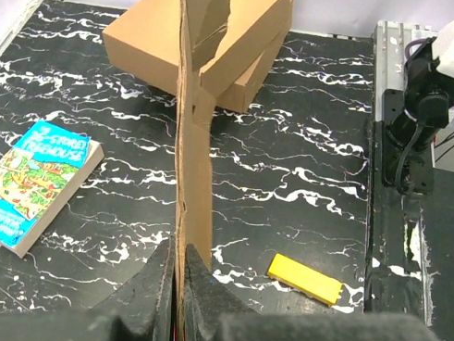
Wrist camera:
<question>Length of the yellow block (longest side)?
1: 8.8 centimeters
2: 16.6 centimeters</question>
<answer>1</answer>
